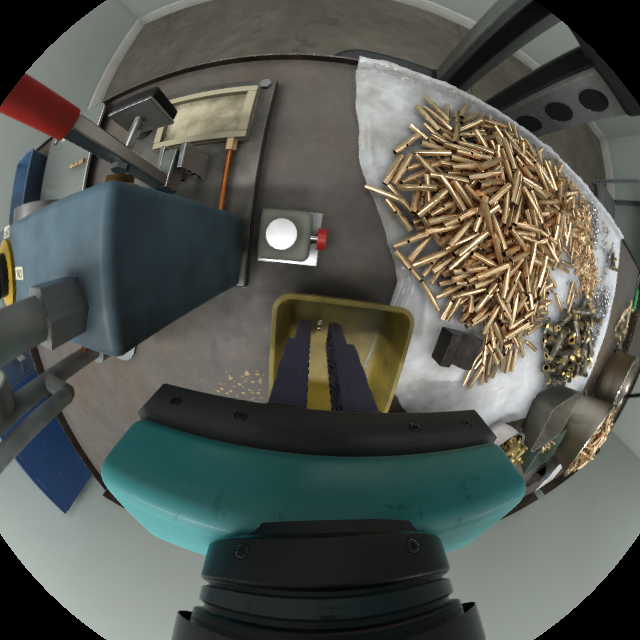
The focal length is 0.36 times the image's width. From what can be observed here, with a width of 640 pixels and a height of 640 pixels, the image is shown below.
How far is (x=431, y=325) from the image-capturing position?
233mm

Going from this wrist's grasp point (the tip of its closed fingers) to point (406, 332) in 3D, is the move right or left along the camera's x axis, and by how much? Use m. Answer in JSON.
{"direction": "right", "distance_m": 0.073}

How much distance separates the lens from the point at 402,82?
0.14 m

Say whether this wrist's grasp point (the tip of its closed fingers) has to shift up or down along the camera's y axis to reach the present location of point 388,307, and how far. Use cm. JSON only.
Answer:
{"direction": "up", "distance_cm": 2.2}

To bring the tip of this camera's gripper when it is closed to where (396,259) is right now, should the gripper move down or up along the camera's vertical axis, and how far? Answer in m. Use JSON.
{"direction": "up", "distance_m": 0.071}

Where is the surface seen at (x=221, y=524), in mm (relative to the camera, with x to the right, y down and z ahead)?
(-21, 44, 33)

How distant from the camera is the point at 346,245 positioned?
20.7 cm

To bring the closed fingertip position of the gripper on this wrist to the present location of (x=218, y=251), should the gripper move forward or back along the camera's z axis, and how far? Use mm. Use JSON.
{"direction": "back", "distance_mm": 67}

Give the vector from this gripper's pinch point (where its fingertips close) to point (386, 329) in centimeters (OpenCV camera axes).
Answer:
(6.6, -0.3, 1.2)

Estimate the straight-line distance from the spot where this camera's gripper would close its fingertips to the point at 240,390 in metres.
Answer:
0.13

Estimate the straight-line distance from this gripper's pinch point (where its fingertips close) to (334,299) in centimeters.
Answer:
4.7

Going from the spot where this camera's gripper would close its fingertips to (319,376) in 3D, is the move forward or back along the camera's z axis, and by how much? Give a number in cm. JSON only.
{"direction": "forward", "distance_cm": 3.9}

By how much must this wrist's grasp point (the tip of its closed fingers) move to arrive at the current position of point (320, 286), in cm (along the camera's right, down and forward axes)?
(0.2, -4.4, 1.1)

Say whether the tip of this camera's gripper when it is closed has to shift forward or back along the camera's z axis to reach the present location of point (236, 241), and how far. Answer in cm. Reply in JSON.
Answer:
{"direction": "back", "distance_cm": 3.5}

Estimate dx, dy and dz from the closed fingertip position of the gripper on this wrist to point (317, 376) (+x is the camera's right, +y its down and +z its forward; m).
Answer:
(-0.001, 0.049, 0.039)

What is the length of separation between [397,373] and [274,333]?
111 mm

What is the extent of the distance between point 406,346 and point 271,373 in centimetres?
11.6

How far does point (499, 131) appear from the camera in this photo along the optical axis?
13.9 cm

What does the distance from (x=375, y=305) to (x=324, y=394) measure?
0.11 metres

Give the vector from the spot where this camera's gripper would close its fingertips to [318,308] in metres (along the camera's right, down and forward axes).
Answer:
(0.000, -0.023, 0.015)
